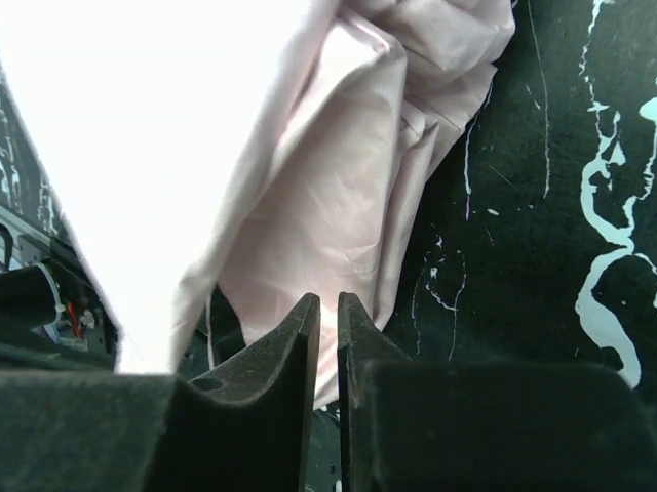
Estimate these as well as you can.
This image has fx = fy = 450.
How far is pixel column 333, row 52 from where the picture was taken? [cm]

Roughly 10.8 centimeters from the viewpoint.

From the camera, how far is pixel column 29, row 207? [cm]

48.9 centimeters or so.

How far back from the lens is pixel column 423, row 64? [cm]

Depth: 12.7 centimeters.

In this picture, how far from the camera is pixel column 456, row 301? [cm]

Estimated at 18.0 centimeters.

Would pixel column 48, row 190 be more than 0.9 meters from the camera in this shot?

No

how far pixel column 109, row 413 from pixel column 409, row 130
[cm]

They're about 12.1 centimeters apart.

